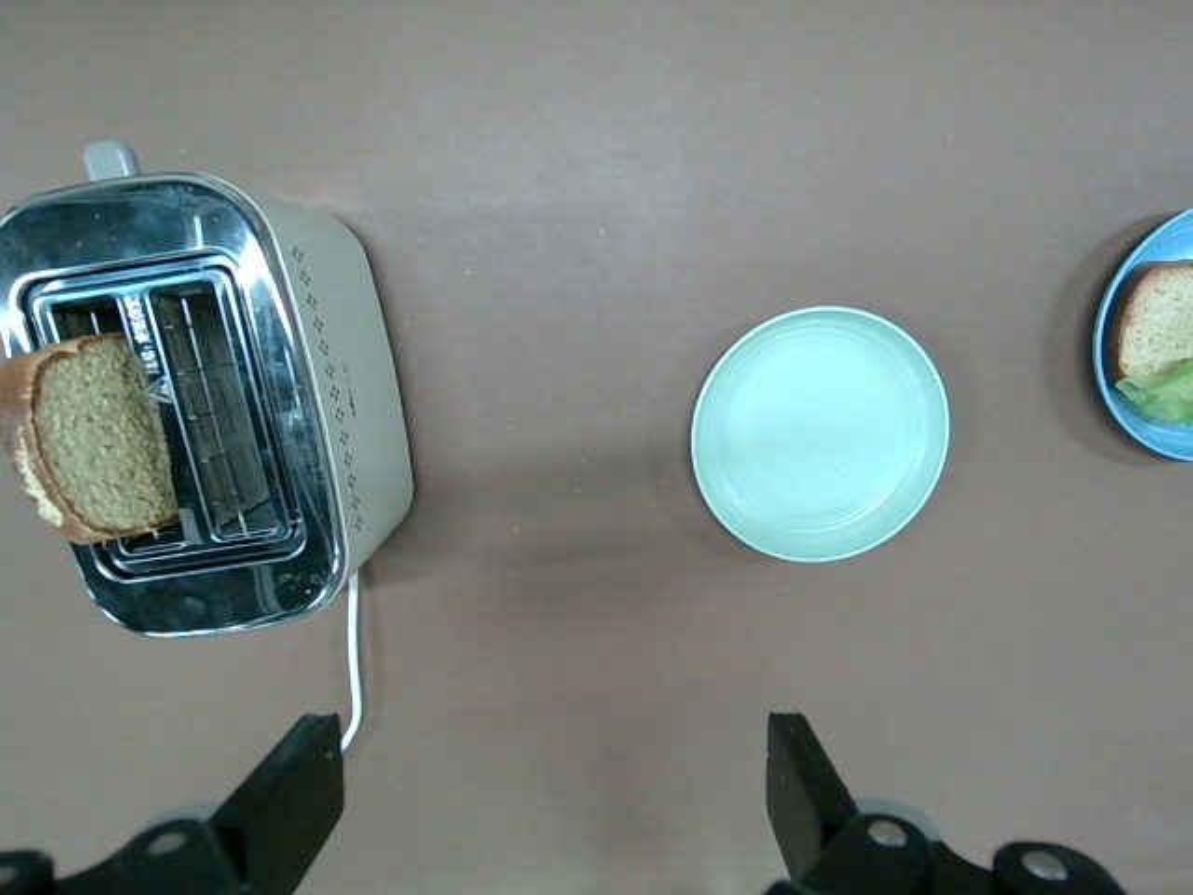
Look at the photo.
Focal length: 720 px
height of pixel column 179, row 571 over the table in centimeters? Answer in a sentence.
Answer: It's 18.3 centimetres up.
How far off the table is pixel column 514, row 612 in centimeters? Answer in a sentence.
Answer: It's 0.0 centimetres up.
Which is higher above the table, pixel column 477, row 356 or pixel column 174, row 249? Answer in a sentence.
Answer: It's pixel column 174, row 249.
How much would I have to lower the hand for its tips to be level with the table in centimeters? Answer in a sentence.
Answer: I'd estimate 41.7 centimetres.
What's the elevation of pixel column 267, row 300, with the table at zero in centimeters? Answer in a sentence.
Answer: It's 18.3 centimetres up.
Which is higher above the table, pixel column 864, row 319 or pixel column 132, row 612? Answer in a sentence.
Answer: It's pixel column 132, row 612.
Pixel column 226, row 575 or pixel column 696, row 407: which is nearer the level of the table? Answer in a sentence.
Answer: Pixel column 696, row 407 is lower.
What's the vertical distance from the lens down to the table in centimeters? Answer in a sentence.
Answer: It's 56.5 centimetres up.
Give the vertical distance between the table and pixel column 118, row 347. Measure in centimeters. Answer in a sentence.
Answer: It's 17.2 centimetres up.
